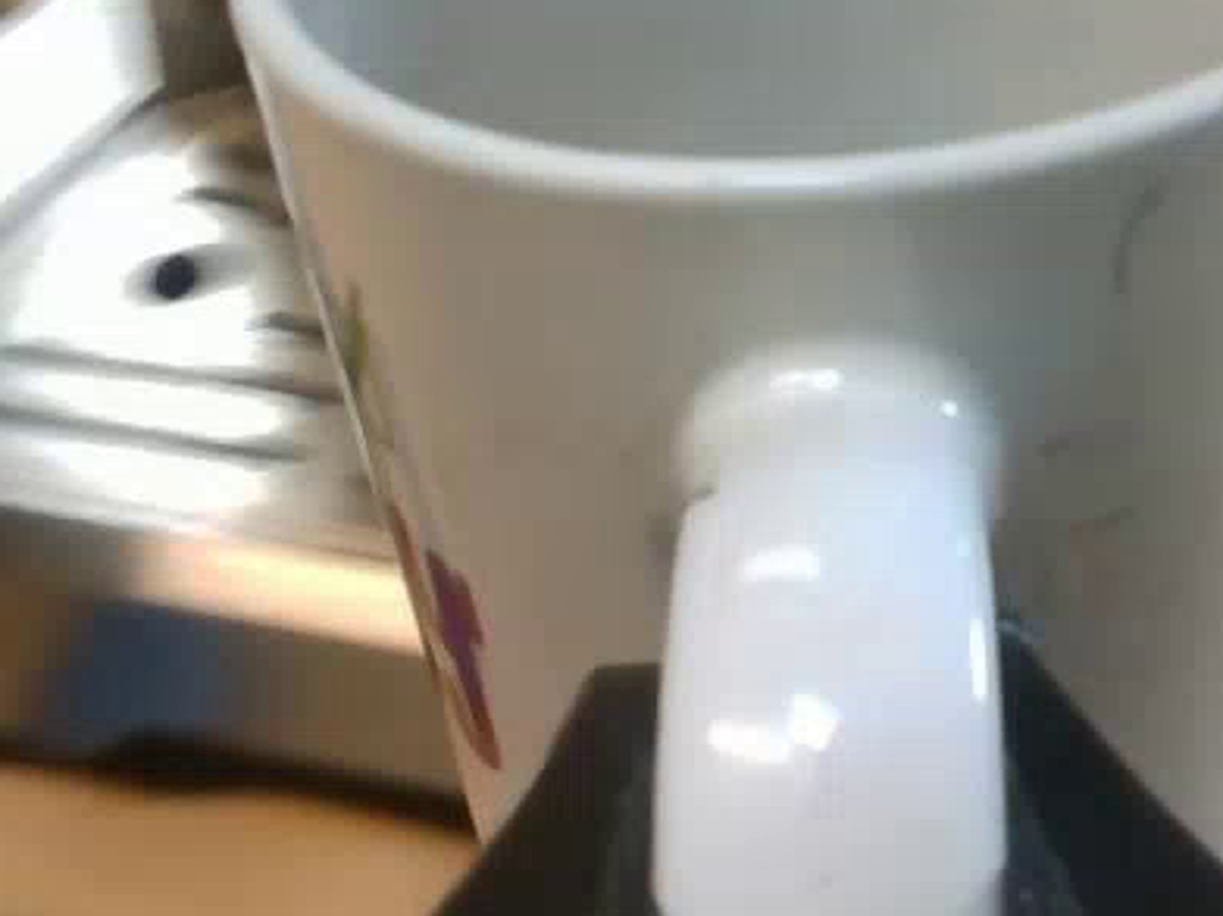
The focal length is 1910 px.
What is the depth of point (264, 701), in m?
0.305
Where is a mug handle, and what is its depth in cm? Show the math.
Position in the image: (830, 842)
Endpoints: (661, 706), (999, 706)
Size in the image = 999 - 661 = 338 px
True size: about 1.6 cm
Distance from the camera = focal length * true size / size in the image = 1910 * 1.6 / 338 = 9.0 cm
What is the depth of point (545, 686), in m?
0.132
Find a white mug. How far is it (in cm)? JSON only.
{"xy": [846, 92], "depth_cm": 17.1}
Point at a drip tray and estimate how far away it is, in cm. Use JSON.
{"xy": [107, 539], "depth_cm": 31.7}
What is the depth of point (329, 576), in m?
0.306
